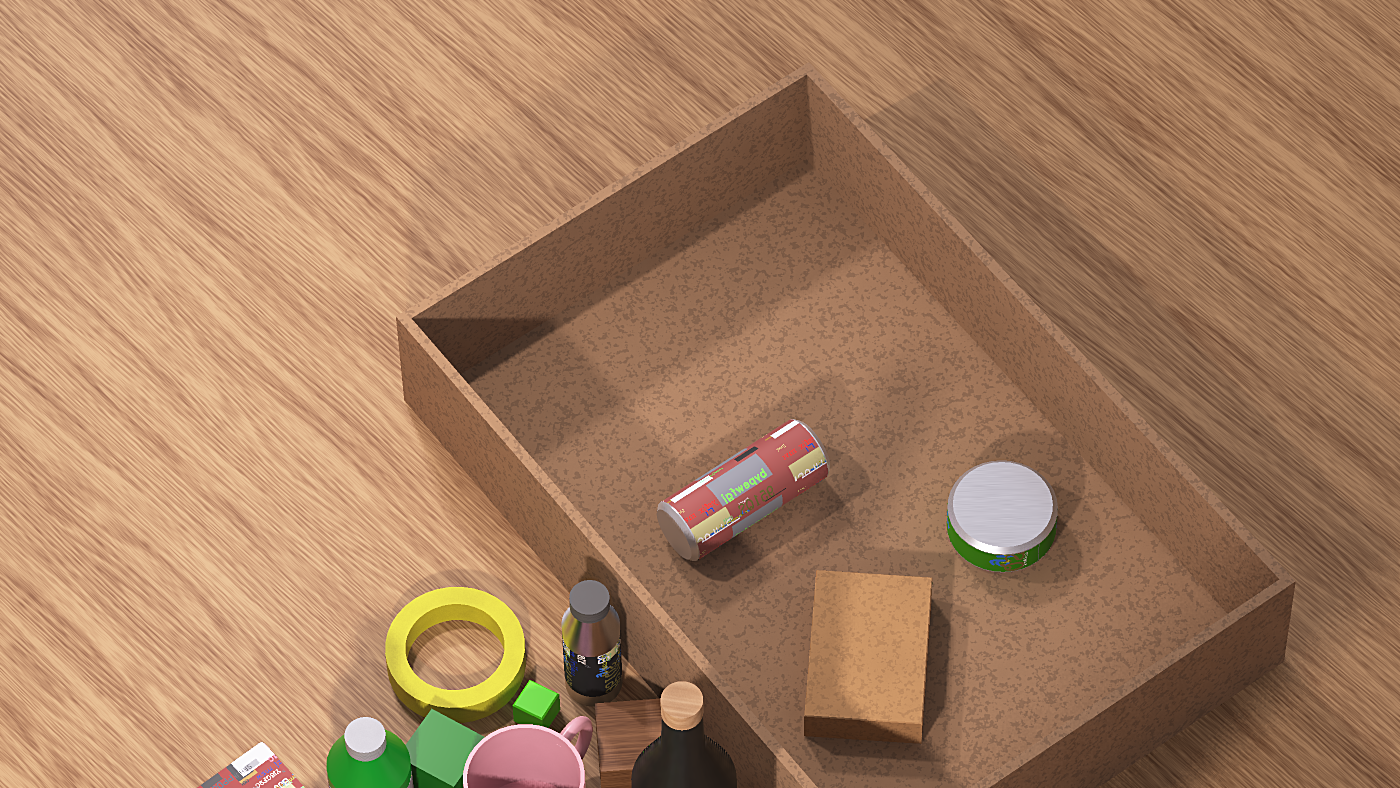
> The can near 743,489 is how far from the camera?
4.48 m
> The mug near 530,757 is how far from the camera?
4.37 m
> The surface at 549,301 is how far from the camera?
4.61 m
